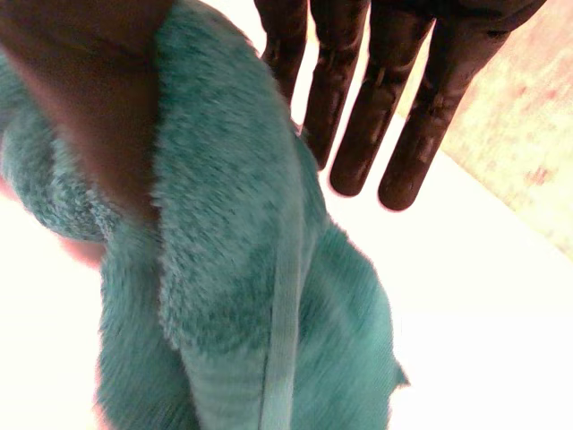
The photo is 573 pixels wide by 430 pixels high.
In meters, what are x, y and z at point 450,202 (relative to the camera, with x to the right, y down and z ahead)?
(0.232, -0.013, 0.488)

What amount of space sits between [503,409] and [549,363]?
0.352ft

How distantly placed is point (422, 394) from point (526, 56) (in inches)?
22.23

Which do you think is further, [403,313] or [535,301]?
[535,301]

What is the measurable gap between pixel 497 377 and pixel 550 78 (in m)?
0.488

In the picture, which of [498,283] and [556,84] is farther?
[556,84]

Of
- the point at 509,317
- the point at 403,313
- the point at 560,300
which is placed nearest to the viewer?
the point at 403,313

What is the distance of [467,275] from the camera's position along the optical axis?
348 mm

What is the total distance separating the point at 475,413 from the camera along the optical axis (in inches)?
8.59

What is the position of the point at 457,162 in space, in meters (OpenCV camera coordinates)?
(0.313, -0.089, 0.629)

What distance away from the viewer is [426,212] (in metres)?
0.416

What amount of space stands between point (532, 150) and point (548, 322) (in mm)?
312

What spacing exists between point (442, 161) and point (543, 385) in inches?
17.47

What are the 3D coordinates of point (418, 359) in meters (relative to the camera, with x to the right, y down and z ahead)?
(0.088, 0.096, 0.229)

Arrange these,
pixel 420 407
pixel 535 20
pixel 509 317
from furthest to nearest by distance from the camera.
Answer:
pixel 535 20
pixel 509 317
pixel 420 407

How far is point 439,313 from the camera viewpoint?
277mm

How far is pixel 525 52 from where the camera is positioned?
542mm

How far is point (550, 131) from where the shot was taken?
0.535 m

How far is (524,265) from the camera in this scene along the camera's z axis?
1.484 feet

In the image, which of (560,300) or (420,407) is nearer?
(420,407)

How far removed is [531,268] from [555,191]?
16.6 centimetres

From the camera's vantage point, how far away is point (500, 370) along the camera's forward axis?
26.1cm

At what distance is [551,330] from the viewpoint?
349mm
